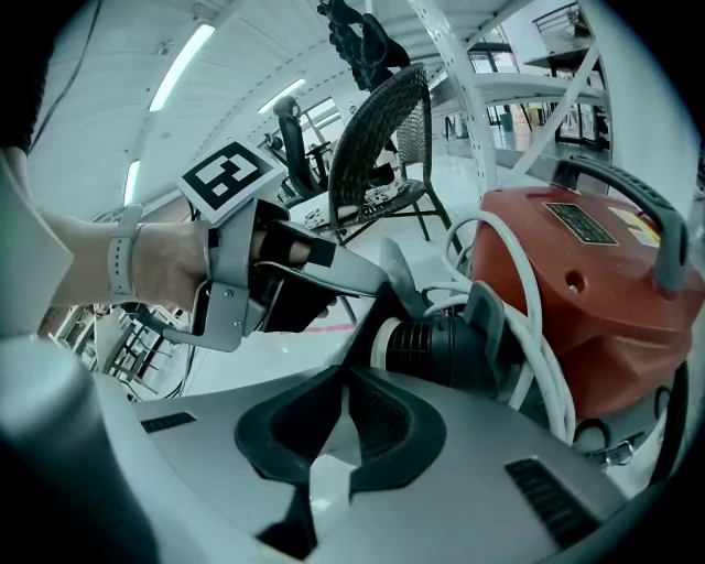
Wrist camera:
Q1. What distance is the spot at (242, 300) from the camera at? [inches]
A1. 3.9

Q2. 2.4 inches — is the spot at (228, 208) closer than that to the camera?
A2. no

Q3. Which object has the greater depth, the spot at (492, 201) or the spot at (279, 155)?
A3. spot at (279, 155)

